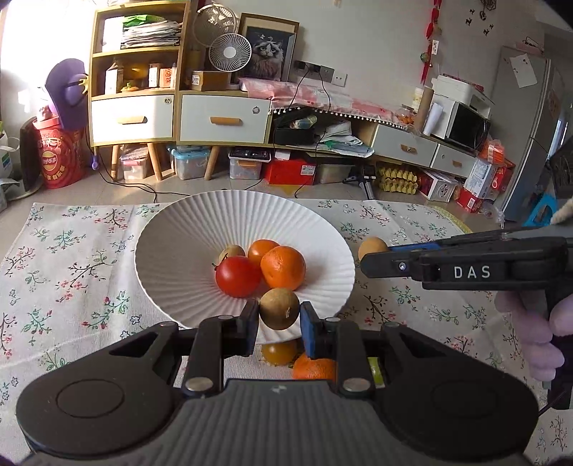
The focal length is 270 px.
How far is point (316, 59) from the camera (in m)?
1.13
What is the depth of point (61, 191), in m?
0.90
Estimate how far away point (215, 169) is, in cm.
119.8
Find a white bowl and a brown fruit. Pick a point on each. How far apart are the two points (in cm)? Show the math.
White bowl: at (179, 251), depth ≈ 25.4 cm
Brown fruit: at (279, 308), depth ≈ 14.5 cm
Difference in the image plane ≈ 10.3 cm
Depth difference = 25.4 − 14.5 = 10.9 cm
Total distance = √(difference in the image plane² + depth difference²) = √(10.3² + 10.9²) = 15.0 cm
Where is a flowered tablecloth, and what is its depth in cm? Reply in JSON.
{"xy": [72, 272], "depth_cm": 22.2}
